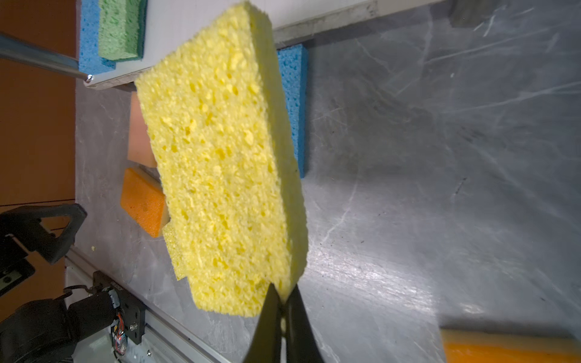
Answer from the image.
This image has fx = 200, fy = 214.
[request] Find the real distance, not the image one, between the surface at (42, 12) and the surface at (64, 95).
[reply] 0.171 m
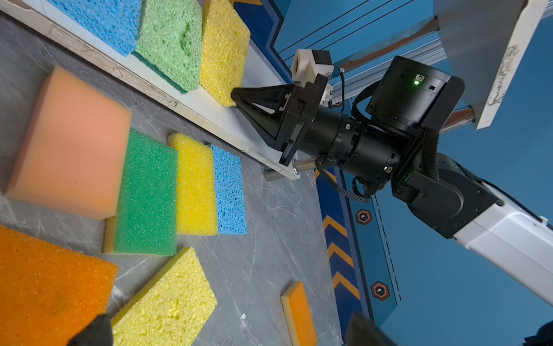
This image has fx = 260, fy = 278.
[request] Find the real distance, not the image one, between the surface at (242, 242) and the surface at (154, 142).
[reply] 0.212 m
